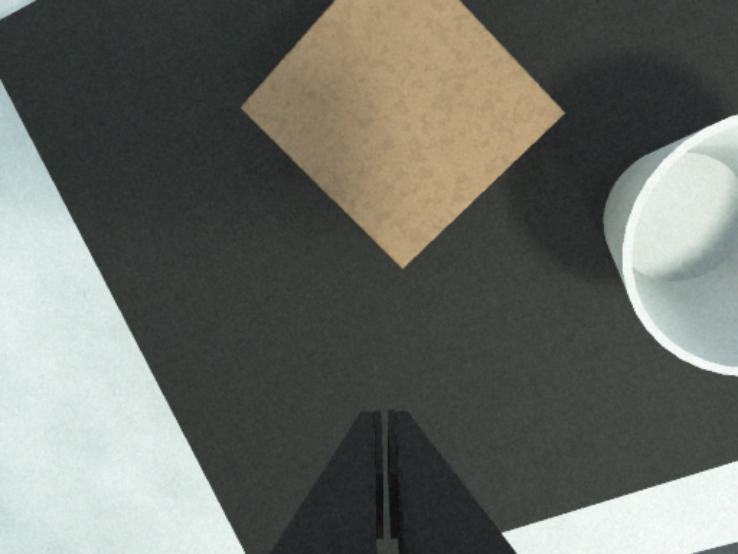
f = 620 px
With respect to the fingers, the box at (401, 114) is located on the right.
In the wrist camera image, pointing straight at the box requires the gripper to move up.
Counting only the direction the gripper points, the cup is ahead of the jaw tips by 17.0 centimetres.
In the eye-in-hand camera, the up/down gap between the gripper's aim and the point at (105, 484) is 17.6 centimetres down.
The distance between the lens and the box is 24.9 centimetres.
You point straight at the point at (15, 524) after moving 20.6 centimetres to the left and 20.6 centimetres down.
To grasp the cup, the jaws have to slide right.
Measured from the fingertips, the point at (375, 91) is 17.0 centimetres away.
